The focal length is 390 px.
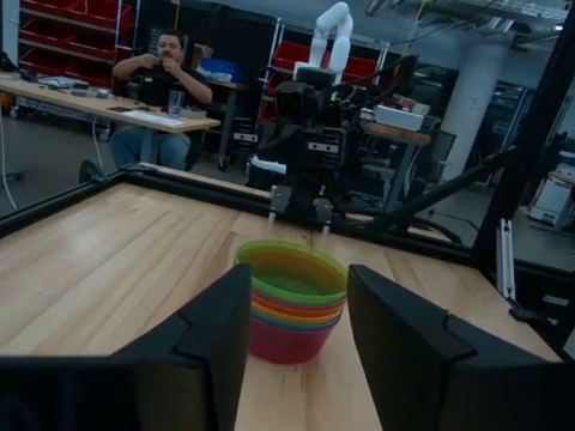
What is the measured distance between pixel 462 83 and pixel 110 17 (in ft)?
13.506

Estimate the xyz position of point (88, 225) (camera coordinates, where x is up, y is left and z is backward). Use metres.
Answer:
(-0.015, 0.290, -0.549)

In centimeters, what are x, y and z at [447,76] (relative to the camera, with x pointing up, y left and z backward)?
(171.1, -195.6, -483.3)

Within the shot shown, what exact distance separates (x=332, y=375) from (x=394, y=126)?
227.5 cm

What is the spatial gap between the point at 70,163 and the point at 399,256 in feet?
11.569

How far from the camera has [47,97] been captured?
199.4cm

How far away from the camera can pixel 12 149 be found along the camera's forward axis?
3.431 meters

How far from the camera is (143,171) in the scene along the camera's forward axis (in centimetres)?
81.6

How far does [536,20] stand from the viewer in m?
4.568

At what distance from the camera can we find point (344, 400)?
346mm

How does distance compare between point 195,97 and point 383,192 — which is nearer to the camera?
point 195,97

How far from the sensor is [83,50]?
386.3 centimetres

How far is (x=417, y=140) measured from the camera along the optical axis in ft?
8.101

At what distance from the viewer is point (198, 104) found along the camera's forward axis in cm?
255.8

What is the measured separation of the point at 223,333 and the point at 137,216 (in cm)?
60.7

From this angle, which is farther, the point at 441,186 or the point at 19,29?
the point at 19,29

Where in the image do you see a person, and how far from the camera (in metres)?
(162, 89), 2.515 metres

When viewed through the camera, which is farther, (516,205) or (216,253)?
(516,205)
